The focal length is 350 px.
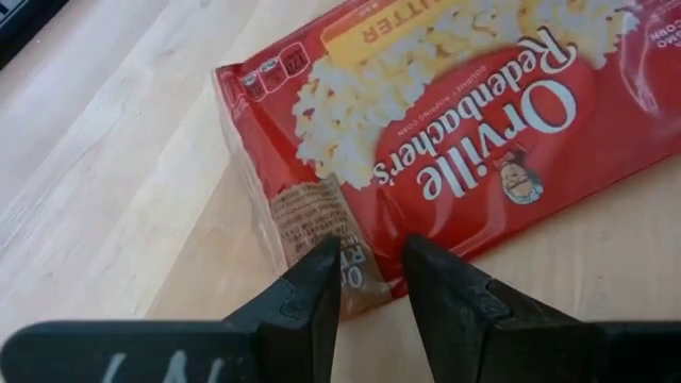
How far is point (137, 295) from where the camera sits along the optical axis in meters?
0.136

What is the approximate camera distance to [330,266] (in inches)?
3.24

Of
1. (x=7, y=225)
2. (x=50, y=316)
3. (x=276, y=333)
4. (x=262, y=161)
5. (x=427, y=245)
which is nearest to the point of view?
(x=276, y=333)

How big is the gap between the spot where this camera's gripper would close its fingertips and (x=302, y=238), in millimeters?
24

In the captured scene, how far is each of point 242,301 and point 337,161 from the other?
0.059m

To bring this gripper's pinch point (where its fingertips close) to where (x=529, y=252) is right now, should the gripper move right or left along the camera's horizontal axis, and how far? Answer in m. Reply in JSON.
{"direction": "right", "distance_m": 0.043}

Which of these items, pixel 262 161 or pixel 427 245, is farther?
pixel 262 161

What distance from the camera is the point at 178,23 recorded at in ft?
0.737

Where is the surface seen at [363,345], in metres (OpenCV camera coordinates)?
(0.006, 0.044, 0.101)

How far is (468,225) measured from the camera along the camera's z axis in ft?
0.338

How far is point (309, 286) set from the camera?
0.071 m

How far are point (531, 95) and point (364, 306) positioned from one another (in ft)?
0.270

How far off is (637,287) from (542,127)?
4.9 cm

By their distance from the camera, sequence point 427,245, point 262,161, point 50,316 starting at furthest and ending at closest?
1. point 50,316
2. point 262,161
3. point 427,245

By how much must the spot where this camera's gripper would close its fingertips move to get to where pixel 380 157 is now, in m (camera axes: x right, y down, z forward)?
(0.002, -0.031, 0.003)

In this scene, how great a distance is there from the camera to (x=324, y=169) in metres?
0.116

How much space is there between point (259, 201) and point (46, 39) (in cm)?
29.6

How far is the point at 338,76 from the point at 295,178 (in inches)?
1.53

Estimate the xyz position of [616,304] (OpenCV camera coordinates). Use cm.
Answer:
(7.0, 2.8, 8.7)

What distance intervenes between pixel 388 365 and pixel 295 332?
0.058 m

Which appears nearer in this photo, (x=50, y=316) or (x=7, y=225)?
(x=50, y=316)

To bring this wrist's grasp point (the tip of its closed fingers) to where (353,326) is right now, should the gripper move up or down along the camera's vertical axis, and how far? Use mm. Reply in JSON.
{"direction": "down", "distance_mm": 21}

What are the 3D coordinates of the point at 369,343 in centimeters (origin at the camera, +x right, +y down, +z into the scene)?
(0.8, 4.4, 10.1)

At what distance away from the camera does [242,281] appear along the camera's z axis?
12.4cm

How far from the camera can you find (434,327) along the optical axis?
0.083 m

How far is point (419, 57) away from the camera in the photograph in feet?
0.376

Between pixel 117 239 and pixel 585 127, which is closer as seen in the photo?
pixel 585 127
